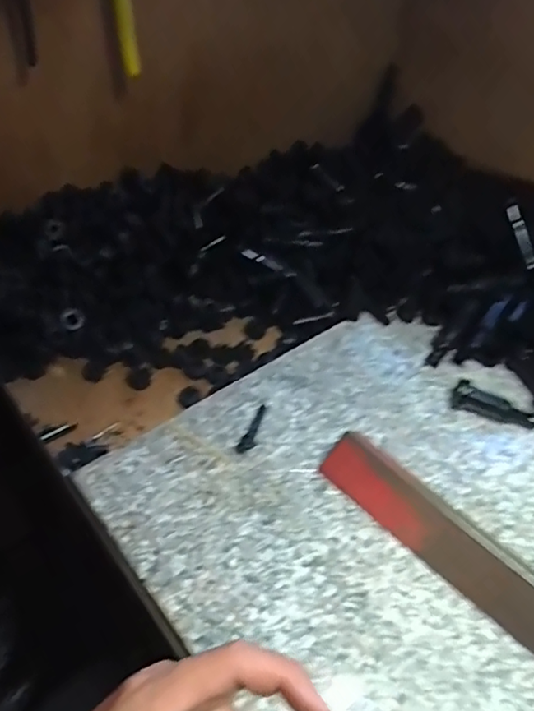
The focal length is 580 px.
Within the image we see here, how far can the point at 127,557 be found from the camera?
354mm

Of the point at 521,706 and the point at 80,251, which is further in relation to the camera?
the point at 80,251

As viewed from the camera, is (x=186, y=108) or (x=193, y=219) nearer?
(x=193, y=219)

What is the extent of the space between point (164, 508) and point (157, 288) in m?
0.222

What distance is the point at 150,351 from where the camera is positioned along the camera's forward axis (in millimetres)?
504

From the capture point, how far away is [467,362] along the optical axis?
1.651 feet

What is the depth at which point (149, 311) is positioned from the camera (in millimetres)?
519

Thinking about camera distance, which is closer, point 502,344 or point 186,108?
point 502,344

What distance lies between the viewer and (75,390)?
1.553 ft

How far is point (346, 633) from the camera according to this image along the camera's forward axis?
33.7 centimetres

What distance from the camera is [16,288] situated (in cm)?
48.4

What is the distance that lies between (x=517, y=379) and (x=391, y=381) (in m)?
0.110

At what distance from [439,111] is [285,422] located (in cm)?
52.8

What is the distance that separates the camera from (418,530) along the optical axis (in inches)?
14.92

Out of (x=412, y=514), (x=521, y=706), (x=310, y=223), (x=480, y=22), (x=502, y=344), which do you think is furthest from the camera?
(x=480, y=22)

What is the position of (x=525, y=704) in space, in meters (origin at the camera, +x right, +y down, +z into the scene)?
(0.143, 0.194, 0.320)

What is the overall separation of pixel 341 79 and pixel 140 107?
0.282 meters

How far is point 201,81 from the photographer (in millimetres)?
631

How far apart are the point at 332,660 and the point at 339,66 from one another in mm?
665

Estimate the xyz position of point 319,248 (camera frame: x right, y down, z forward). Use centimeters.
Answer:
(5.2, -10.5, 56.7)

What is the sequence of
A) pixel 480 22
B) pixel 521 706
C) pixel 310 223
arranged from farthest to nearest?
pixel 480 22
pixel 310 223
pixel 521 706

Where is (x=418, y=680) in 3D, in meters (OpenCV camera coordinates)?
(0.085, 0.183, 0.323)

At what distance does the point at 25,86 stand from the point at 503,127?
0.611 meters
